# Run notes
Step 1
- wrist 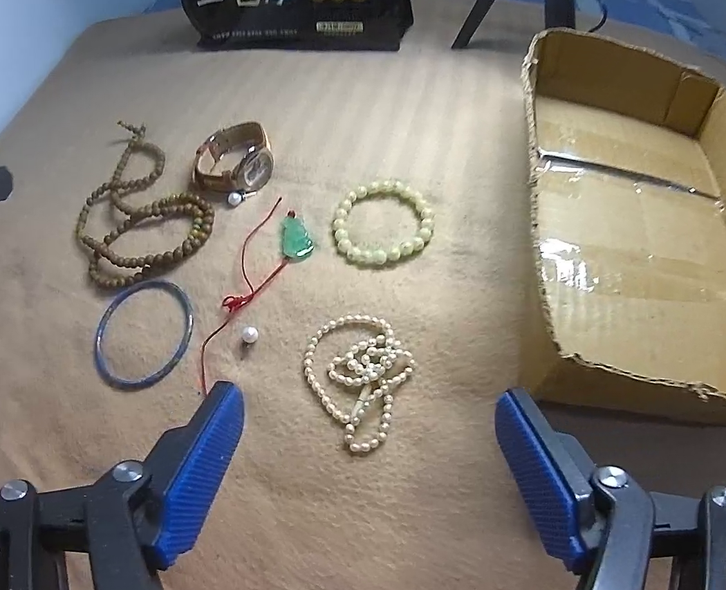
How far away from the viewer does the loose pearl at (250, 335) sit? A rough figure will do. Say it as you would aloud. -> Twenty-two centimetres.
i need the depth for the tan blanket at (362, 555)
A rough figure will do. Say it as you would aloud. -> Sixteen centimetres.
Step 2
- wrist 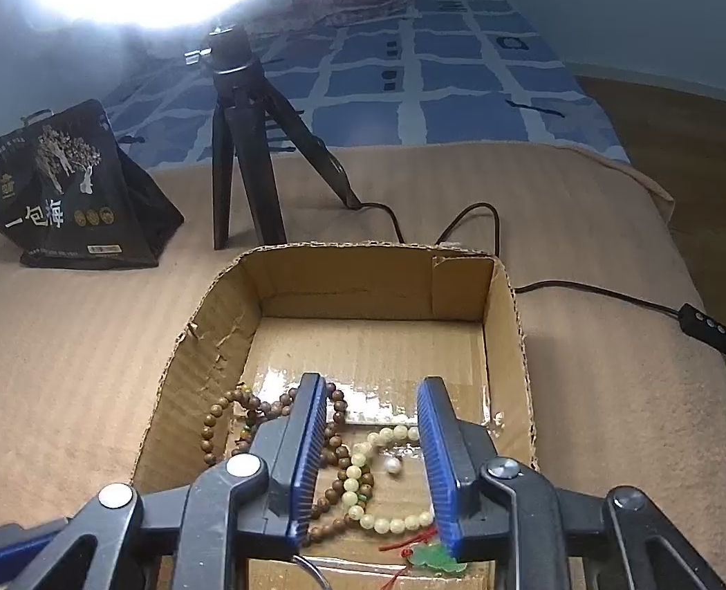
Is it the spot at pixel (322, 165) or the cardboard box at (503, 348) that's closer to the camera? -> The cardboard box at (503, 348).
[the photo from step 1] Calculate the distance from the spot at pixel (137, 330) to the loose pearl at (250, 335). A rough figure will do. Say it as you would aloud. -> Eight centimetres.
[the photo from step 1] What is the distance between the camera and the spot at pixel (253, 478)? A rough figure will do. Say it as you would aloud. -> Nineteen centimetres.
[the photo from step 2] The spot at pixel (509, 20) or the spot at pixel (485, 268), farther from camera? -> The spot at pixel (509, 20).
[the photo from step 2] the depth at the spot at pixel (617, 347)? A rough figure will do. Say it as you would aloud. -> Twenty-five centimetres.
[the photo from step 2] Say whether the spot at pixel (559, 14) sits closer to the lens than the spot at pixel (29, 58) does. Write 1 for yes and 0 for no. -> 0
